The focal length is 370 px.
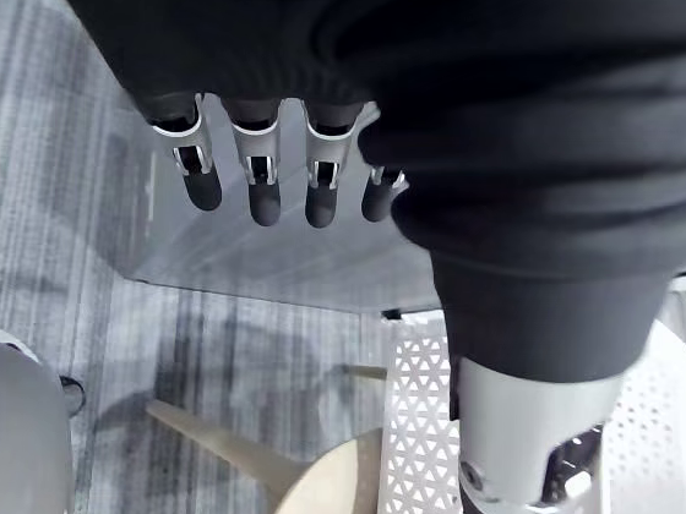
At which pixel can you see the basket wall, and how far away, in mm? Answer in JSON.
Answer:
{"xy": [415, 461], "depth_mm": 251}

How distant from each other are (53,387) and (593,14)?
0.292 m

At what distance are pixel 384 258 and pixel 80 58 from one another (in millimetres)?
549

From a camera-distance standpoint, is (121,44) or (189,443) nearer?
(121,44)

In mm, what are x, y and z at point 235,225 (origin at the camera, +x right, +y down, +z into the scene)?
(-105, -30, 361)

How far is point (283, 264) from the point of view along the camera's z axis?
480 millimetres

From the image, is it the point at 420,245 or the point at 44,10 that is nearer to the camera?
the point at 420,245

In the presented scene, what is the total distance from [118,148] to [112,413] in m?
0.392

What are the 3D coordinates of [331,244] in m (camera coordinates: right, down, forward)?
(-0.013, -0.014, 0.405)

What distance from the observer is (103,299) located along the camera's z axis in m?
0.531

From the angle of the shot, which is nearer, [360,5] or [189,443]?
[360,5]

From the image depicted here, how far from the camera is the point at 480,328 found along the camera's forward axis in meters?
0.061

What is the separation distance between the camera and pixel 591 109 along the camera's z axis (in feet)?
0.142

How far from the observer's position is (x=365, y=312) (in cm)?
80.1

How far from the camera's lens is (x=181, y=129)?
0.130m

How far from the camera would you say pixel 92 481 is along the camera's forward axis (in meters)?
0.483

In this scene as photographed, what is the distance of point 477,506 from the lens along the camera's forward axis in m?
0.071

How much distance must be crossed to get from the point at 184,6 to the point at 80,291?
0.575 m
